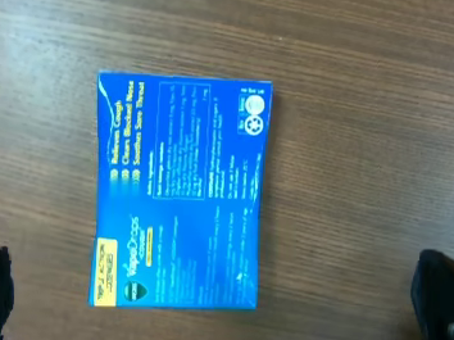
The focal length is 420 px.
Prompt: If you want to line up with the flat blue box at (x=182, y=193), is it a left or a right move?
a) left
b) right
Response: a)

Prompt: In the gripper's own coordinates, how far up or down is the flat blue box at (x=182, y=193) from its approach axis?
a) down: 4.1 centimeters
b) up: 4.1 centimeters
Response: a)

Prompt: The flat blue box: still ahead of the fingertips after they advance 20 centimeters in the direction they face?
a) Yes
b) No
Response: b)

